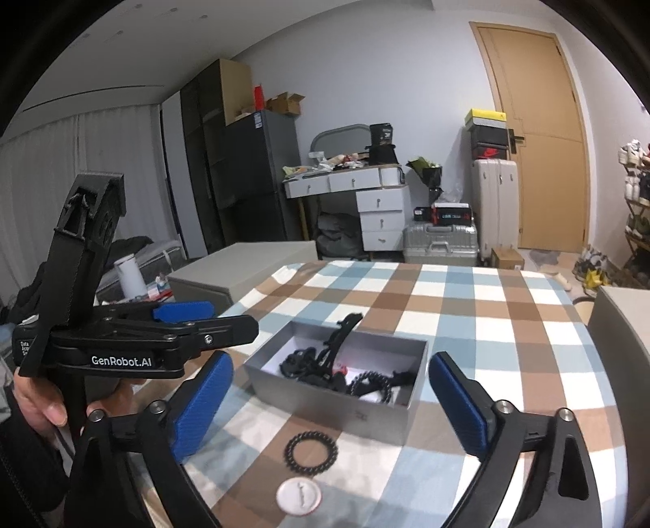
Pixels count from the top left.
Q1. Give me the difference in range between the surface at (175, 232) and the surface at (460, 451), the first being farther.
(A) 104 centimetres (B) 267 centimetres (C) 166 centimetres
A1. B

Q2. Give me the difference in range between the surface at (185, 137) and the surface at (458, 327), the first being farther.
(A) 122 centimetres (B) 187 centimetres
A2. B

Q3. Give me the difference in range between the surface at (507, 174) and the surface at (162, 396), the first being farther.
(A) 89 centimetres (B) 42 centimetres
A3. A

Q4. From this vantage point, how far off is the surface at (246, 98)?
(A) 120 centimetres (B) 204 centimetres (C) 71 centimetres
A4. B

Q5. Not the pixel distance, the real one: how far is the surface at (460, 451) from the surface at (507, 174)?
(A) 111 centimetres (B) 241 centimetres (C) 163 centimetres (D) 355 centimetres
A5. C

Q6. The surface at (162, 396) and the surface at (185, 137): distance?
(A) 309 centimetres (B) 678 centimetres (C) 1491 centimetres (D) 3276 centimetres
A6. A

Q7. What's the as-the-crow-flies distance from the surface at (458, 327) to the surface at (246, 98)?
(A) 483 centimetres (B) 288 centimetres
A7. B

